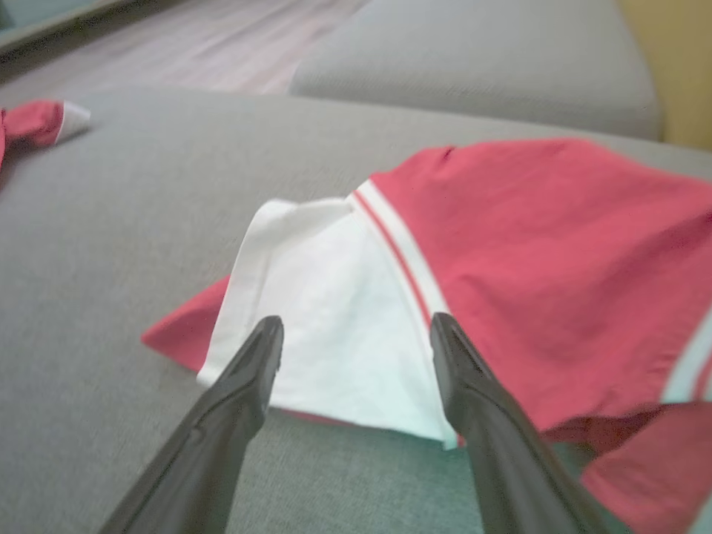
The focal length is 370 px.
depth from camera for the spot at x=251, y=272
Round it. I'd estimate 19 cm.
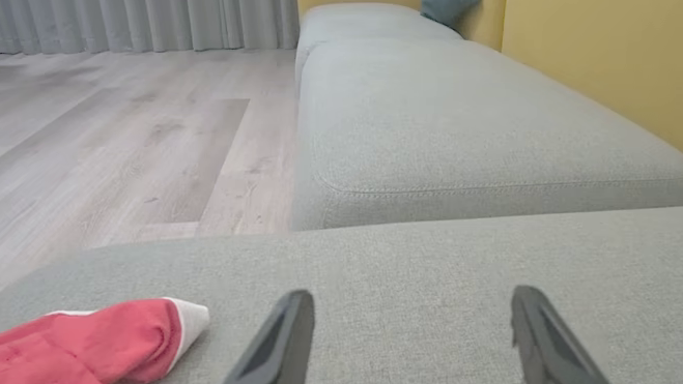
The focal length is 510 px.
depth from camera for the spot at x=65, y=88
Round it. I'd estimate 275 cm.
